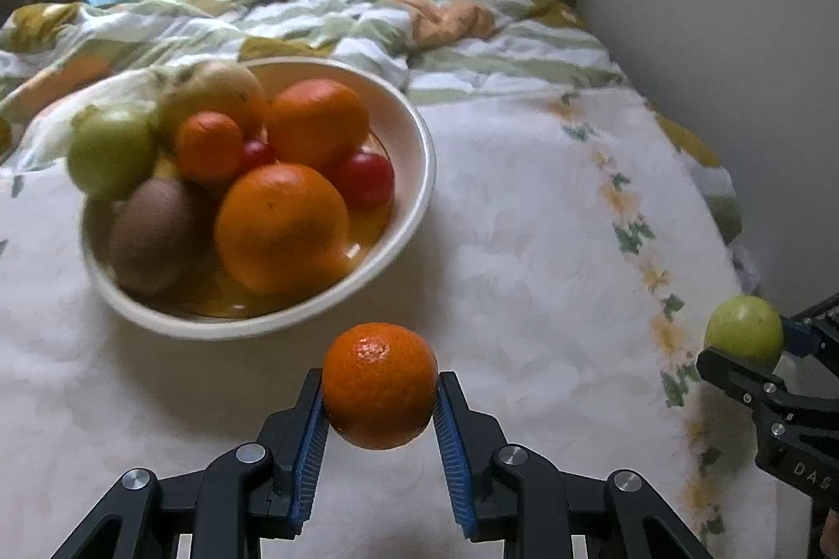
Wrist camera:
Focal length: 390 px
Checking: how far is the floral tablecloth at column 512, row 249 from the small mandarin at column 378, row 384? Answer: About 139 millimeters.
How wide should I open the fingers to get around the small mandarin? Answer: It's about 31 millimeters across.
Give the depth of the small mandarin relative to the camera. Answer: Close to 97 millimeters.
